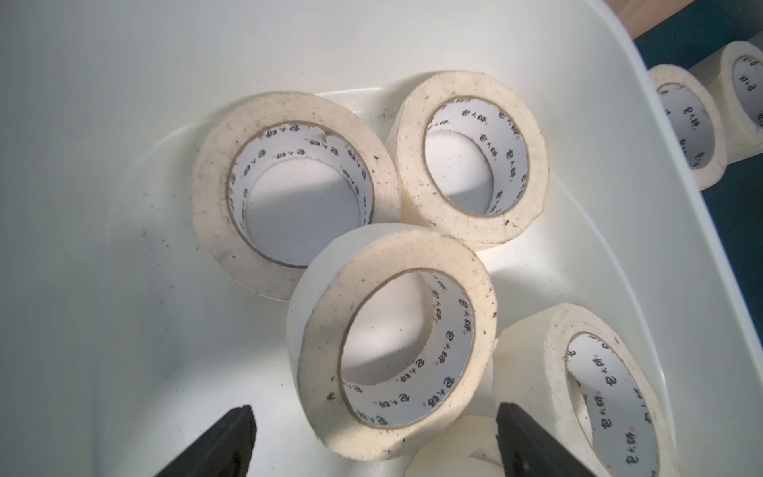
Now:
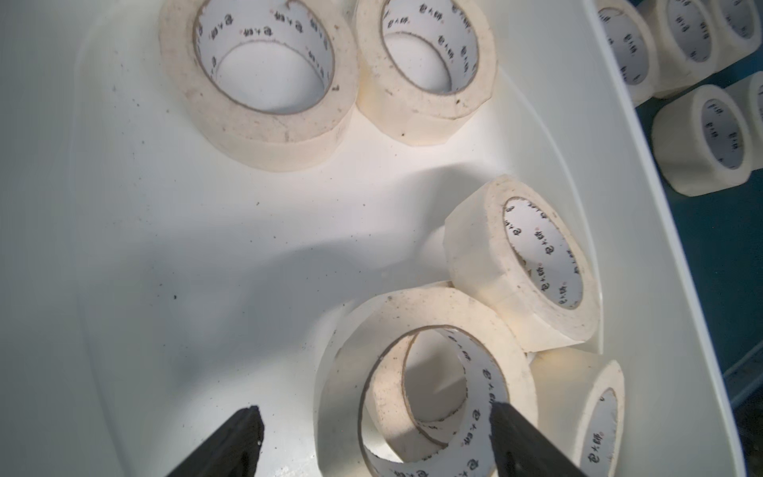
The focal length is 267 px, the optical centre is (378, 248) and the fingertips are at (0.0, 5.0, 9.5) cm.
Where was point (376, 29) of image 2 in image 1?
[419, 153]
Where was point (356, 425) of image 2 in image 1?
out of view
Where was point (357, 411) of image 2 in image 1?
out of view
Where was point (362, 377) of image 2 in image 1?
out of view
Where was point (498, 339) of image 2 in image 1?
out of view
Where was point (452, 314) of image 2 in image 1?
out of view
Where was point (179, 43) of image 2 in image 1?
[211, 202]
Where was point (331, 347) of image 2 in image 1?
out of view
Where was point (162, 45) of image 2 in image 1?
[194, 206]
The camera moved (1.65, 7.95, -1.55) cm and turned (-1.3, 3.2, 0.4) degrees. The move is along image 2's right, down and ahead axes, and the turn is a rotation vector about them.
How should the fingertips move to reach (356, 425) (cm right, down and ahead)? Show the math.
Same point in image 1: out of view, so can't triangulate
Depth ≈ 11.5 cm
Right of the camera ≈ -0.9 cm
Down from the camera ≈ 7.1 cm
From the fingertips = (right, down, depth) - fingertips = (-0.9, 7.1, 11.5) - (0.0, 5.0, 9.5) = (-0.9, 2.1, 2.0) cm
Would closing now pinch that exact spot? no
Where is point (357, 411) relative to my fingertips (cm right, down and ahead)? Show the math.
Same point in image 1: out of view, so can't triangulate
Depth ≈ 11.7 cm
Right of the camera ≈ -0.9 cm
Down from the camera ≈ 6.7 cm
From the fingertips = (right, down, depth) - fingertips = (-0.9, 6.7, 11.7) - (0.0, 5.0, 9.5) = (-0.9, 1.7, 2.2) cm
Would closing now pinch that exact spot? no
